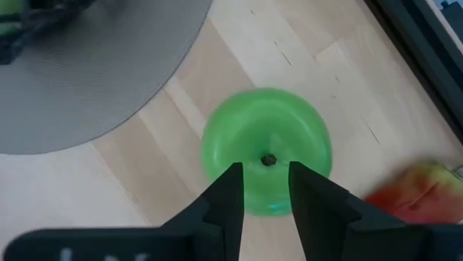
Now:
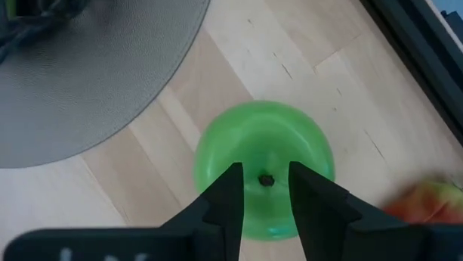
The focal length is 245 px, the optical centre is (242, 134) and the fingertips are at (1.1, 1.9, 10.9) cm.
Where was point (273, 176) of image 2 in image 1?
[275, 155]
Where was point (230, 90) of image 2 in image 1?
[233, 78]
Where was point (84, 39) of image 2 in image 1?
[95, 30]
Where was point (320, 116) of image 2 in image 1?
[319, 102]
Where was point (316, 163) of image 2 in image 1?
[315, 146]
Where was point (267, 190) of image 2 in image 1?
[269, 169]
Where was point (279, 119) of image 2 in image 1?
[281, 105]
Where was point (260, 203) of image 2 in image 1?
[262, 182]
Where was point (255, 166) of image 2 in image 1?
[258, 148]
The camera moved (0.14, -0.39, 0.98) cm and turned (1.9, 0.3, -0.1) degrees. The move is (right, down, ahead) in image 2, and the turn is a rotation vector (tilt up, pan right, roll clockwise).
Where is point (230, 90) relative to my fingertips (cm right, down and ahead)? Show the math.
Match in image 1: (233, 78)
Lens distortion: small
Without the rotation = (233, 78) rotated by (-1.9, -0.3, 0.1) degrees = (232, 86)
Shift in y = 86 − 90 = -4 px, too small to triangulate
Depth by eye ≈ 16.9 cm
Right of the camera = (x − centre x) × depth ÷ focal length = (230 − 242) × 16.9 ÷ 245 = -0.8 cm
Down from the camera = (y − centre y) × depth ÷ focal length = (90 − 134) × 16.9 ÷ 245 = -3.0 cm
Offset = (right, down, depth) − fingertips = (-0.8, -3.0, 16.9) − (1.1, 1.9, 10.9) = (-1.9, -4.9, 6.0) cm
Between the fingers? no
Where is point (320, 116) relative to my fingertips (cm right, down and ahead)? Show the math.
Match in image 1: (319, 102)
Lens distortion: small
Without the rotation = (319, 102) rotated by (-1.9, -0.3, 0.1) degrees = (317, 110)
Shift in y = 110 − 116 = -6 px, too small to triangulate
Depth by eye ≈ 16.2 cm
Right of the camera = (x − centre x) × depth ÷ focal length = (320 − 242) × 16.2 ÷ 245 = 5.2 cm
Down from the camera = (y − centre y) × depth ÷ focal length = (116 − 134) × 16.2 ÷ 245 = -1.2 cm
Offset = (right, down, depth) − fingertips = (5.2, -1.2, 16.2) − (1.1, 1.9, 10.9) = (4.1, -3.1, 5.3) cm
Between the fingers? no
